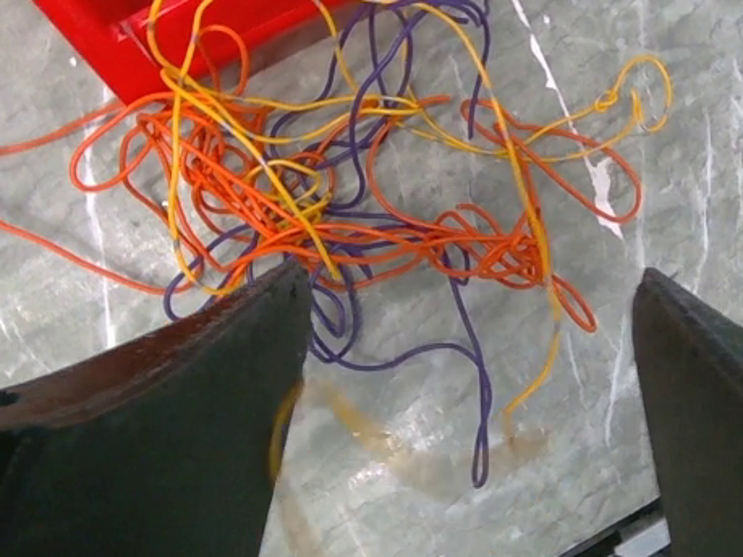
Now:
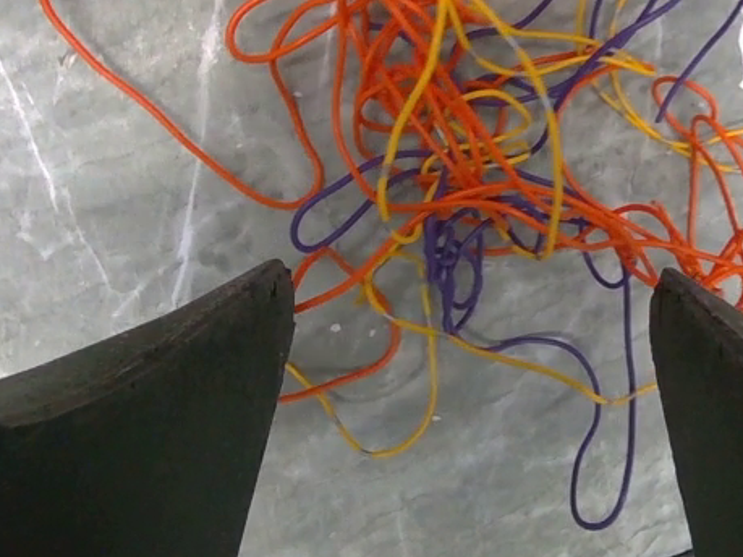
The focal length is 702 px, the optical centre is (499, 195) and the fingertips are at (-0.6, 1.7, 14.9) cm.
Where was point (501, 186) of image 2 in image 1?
[294, 232]
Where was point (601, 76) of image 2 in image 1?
[412, 117]
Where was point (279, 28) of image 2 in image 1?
[117, 160]
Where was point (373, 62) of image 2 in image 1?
[184, 166]
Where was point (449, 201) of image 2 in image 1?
[252, 255]
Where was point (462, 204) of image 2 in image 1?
[268, 254]
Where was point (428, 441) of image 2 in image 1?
[355, 455]
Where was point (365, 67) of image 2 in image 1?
[181, 172]
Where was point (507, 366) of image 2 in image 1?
[407, 377]
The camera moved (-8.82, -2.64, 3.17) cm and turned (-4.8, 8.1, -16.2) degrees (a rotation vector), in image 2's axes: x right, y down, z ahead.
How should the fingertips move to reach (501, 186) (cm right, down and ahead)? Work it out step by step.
Same point in image 1: (294, 232)
Lens distortion: small
Corrected for the turn = (294, 232) rotated by (4.8, -8.1, 16.2) degrees = (188, 98)
Shift in x = 188 - 501 = -313 px
Pixels from centre = 188 - 499 = -311 px
Depth = (focal length · move right - pixels from centre · move ahead) / shift = (702 · (-8.82) - (-311) · 3.17) / (-313) = (-6191.64 - (-985.87)) / (-313) = -5205.77 / (-313) = 16.6 cm
Right of the camera = (x - centre x) · depth / focal length = (501 - 499) · 16.6 / 702 = 0.0 cm
Down from the camera = (y - centre y) · depth / focal length = (186 - 195) · 16.6 / 702 = -0.2 cm
Offset = (right, down, depth) - fingertips = (0.0, -0.2, 16.6) - (-0.6, 1.7, 14.9) = (0.6, -1.9, 1.7) cm
If I closed now, would that point be between the fingertips? no
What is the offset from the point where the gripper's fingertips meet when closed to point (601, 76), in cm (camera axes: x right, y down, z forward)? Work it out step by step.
Same point in image 1: (412, 117)
Lens distortion: small
Corrected for the turn = (412, 117) rotated by (4.8, -8.1, 16.2) degrees = (343, 18)
Shift in x = 343 - 601 = -258 px
Pixels from centre = 343 - 499 = -156 px
Depth = (focal length · move right - pixels from centre · move ahead) / shift = (702 · (-8.82) - (-156) · 3.17) / (-258) = (-6191.64 - (-494.52)) / (-258) = -5697.12 / (-258) = 22.1 cm
Right of the camera = (x - centre x) · depth / focal length = (601 - 499) · 22.1 / 702 = 3.2 cm
Down from the camera = (y - centre y) · depth / focal length = (76 - 195) · 22.1 / 702 = -3.7 cm
Offset = (right, down, depth) - fingertips = (3.2, -3.7, 22.1) - (-0.6, 1.7, 14.9) = (3.8, -5.4, 7.2) cm
If I closed now, would that point be between the fingertips? no
